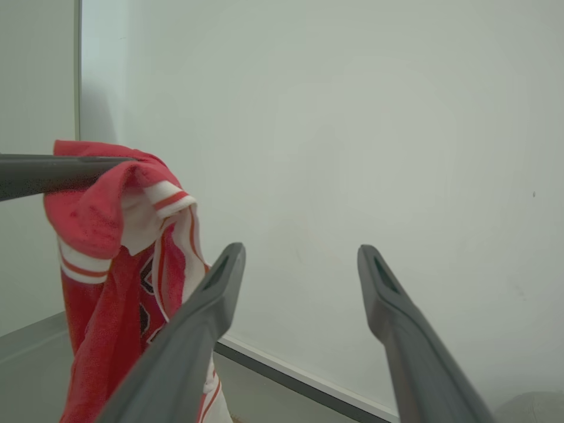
The z-distance from the camera to the clothing seen at (107, 294) is 6.0 inches.
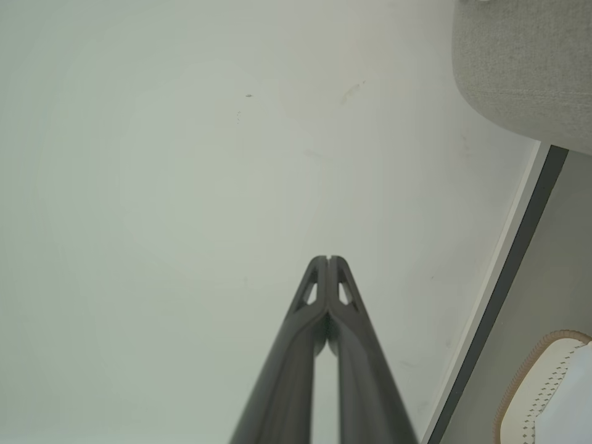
The z-distance from the camera to the surface at (518, 72) is 9.0 inches.
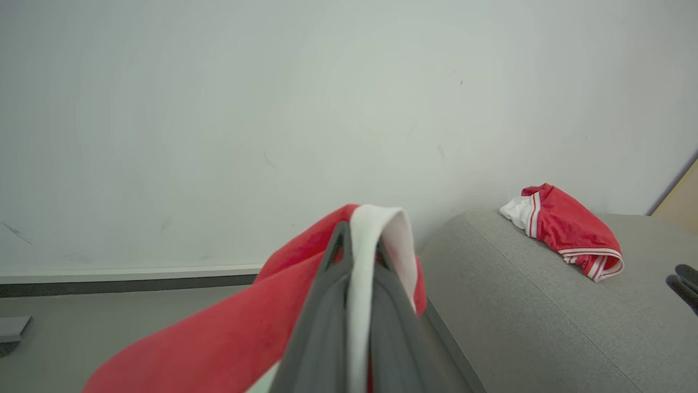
The z-distance from the camera to the surface at (158, 304) is 24.5 inches.
